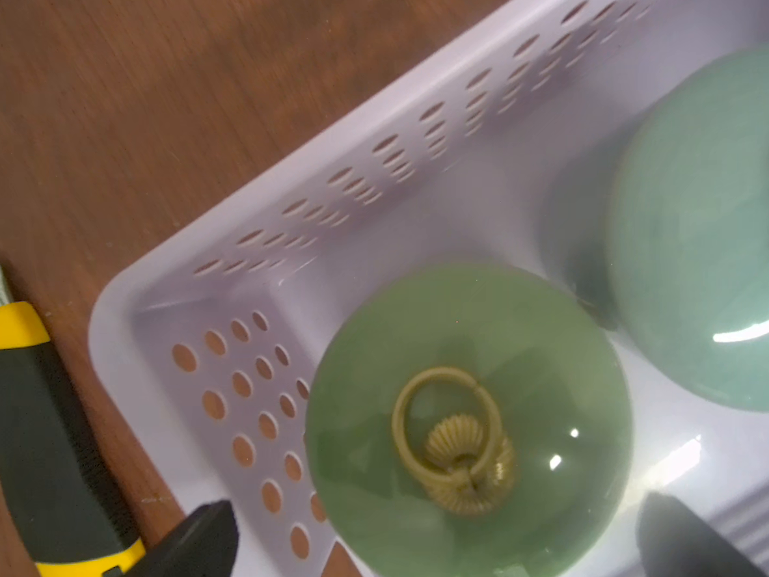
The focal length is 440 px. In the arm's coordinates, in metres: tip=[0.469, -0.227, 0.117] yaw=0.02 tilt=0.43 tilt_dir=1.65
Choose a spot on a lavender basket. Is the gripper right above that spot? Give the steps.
Lavender basket: pixel (367, 135)
Going straight down, the gripper lands at: (443, 502)
Gap right in the picture ≈ -0.019 m
Gap up in the picture ≈ 0.079 m
Picture right, in the arm's axes = (cos(yaw), sin(yaw)) = (cos(0.02), sin(0.02)) = (1.000, 0.020)
Picture up, in the arm's axes = (-sin(yaw), cos(yaw)) = (-0.020, 1.000)
Move = gap right * picture right + gap up * picture up = -0.019 * (1.000, 0.020) + 0.079 * (-0.020, 1.000) = (-0.021, 0.079) m
Goal = tip + move = (0.469, -0.227) + (-0.021, 0.079) = (0.448, -0.148) m
Distance to move = sqrt((-0.021)^2 + 0.079^2) = 0.082 m
Lined up (within 0.02 m)? 0.082 >= 0.02, so no
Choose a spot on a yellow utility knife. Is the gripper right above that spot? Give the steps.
Yellow utility knife: pixel (35, 425)
Going straight down, the gripper lands at: (443, 502)
Gap right in the picture ≈ -0.175 m
Gap up in the picture ≈ -0.015 m (measured in the arm's xy plane; from this camera angle, the point appears above the landing spot)
Picture right, in the arm's axes = (cos(yaw), sin(yaw)) = (cos(0.02), sin(0.02)) = (1.000, 0.020)
Picture up, in the arm's axes = (-sin(yaw), cos(yaw)) = (-0.020, 1.000)
Move = gap right * picture right + gap up * picture up = -0.175 * (1.000, 0.020) + (-0.015) * (-0.020, 1.000) = (-0.175, -0.018) m
Goal = tip + move = (0.469, -0.227) + (-0.175, -0.018) = (0.294, -0.245) m
Distance to move = sqrt((-0.175)^2 + (-0.018)^2) = 0.176 m
Lined up (within 0.02 m)? 0.176 >= 0.02, so no
